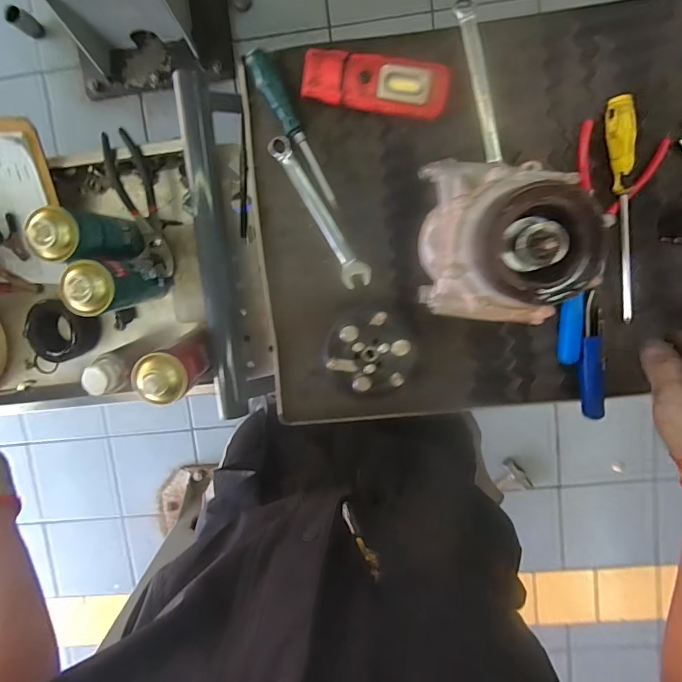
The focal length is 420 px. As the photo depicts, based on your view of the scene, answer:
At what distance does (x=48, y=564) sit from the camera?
1.485 metres

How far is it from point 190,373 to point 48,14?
1.420m

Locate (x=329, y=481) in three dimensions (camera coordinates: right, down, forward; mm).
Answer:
(-15, 151, 472)

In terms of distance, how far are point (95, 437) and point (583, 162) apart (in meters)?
1.522

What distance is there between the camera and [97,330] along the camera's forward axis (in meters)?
0.607

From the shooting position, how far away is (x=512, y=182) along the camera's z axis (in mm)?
350

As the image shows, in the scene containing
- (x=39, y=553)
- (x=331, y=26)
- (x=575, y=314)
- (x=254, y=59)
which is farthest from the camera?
(x=39, y=553)

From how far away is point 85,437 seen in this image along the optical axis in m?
1.391

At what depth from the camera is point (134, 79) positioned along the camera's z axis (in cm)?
118.7

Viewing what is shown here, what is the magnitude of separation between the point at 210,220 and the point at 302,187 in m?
0.131

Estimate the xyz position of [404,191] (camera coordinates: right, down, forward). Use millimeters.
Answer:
(75, -181, 501)

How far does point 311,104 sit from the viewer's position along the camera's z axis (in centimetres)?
46.0

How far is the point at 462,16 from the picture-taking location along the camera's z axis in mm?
454

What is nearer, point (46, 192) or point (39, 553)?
point (46, 192)

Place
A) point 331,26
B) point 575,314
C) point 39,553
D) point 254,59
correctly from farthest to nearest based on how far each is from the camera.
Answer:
1. point 39,553
2. point 331,26
3. point 575,314
4. point 254,59

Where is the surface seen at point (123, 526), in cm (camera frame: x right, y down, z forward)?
(-76.4, 64.4, 147.4)

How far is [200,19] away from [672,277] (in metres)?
1.317

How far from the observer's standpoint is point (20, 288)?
602mm

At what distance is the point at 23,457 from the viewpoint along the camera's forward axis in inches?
53.48

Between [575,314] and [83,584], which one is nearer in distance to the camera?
[575,314]

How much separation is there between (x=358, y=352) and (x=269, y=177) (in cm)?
23.2

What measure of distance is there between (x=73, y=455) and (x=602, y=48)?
5.641ft

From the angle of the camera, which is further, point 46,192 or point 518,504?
point 518,504
